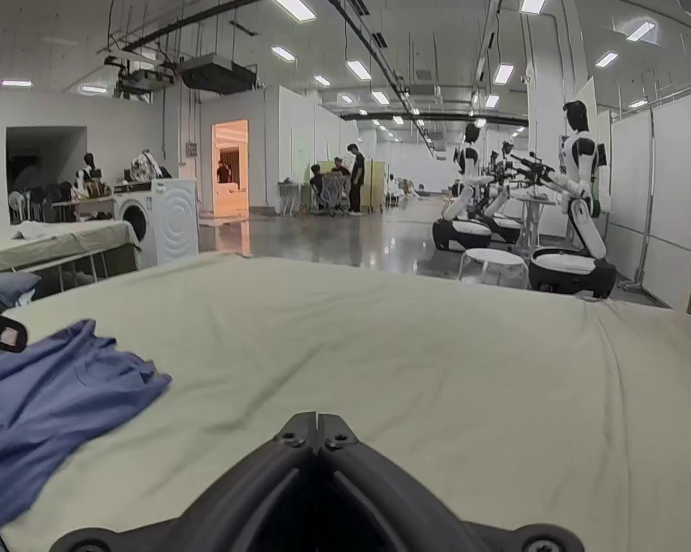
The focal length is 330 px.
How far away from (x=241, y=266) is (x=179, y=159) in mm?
7438

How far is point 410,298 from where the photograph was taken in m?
0.88

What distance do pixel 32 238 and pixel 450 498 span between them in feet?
6.94

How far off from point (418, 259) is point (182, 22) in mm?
5256

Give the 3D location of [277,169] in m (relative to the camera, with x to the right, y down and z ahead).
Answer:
(-1.528, -2.446, 7.218)

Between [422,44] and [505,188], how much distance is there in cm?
521.9

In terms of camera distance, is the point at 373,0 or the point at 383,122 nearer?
the point at 373,0

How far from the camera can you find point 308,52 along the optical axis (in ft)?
23.90

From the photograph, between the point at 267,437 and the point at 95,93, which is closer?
the point at 267,437

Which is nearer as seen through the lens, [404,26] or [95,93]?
[95,93]

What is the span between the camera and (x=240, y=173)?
25.154ft

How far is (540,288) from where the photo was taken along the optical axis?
232.1cm

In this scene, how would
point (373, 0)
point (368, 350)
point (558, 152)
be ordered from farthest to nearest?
point (373, 0) → point (558, 152) → point (368, 350)

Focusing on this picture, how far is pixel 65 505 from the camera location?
19.1 cm

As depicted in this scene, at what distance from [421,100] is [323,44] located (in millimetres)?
2880

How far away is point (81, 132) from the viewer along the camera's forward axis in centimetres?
496.6

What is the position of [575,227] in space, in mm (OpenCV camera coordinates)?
(1839, -381, 2228)

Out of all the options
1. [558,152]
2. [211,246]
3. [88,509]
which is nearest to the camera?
[88,509]

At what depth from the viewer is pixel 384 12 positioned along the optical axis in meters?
6.08

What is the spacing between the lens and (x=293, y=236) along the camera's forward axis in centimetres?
495.0

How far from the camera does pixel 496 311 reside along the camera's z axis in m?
0.80

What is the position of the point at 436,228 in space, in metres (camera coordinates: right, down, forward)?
(1.112, -0.572, 3.940)

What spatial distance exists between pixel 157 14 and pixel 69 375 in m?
8.62
